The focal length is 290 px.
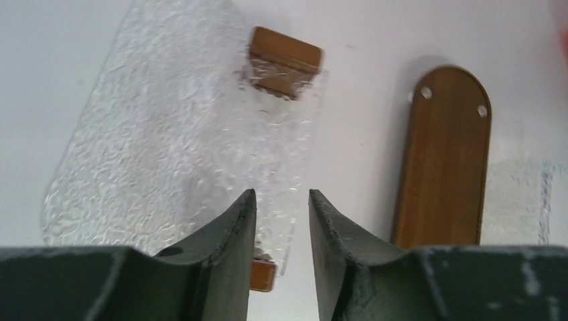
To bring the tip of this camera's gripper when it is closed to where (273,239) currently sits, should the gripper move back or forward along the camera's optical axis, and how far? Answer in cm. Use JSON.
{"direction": "forward", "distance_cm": 12.9}

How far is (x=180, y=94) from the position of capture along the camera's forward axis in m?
0.276

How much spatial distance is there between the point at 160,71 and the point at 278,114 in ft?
0.397

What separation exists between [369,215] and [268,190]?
0.112 meters

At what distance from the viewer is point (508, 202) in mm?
352

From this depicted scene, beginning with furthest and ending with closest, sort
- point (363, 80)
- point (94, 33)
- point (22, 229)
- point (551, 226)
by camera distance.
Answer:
1. point (551, 226)
2. point (363, 80)
3. point (94, 33)
4. point (22, 229)

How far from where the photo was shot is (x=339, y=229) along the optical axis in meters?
0.092

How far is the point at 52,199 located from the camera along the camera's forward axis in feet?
0.781

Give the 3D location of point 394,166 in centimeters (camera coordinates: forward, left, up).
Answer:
(32.1, -12.2, -0.6)

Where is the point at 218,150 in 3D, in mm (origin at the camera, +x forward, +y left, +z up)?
(278, 64, 11)

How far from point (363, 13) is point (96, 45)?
0.288 metres

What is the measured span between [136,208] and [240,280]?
196mm

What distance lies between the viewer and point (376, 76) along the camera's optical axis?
333 mm

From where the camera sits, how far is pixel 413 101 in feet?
1.032

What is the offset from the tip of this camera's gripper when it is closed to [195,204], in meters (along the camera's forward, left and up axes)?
(0.116, 0.082, -0.022)

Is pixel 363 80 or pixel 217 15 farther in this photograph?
pixel 363 80

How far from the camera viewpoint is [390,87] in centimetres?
33.5

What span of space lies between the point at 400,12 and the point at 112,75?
33.4 cm

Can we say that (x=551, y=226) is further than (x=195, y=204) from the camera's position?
Yes

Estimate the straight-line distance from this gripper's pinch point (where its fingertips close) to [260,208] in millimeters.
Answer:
135

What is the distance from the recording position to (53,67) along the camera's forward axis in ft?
0.830

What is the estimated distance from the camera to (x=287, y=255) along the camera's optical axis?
279 mm

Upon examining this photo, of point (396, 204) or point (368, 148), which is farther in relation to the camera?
point (368, 148)

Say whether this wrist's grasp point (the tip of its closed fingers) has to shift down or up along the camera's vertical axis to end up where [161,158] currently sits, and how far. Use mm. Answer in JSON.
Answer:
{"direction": "up", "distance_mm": 21}

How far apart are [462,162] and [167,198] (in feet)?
1.007

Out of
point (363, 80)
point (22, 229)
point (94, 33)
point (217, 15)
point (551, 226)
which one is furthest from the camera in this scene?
point (551, 226)

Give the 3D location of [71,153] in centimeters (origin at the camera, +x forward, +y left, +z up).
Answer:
(24.7, 18.5, 0.7)
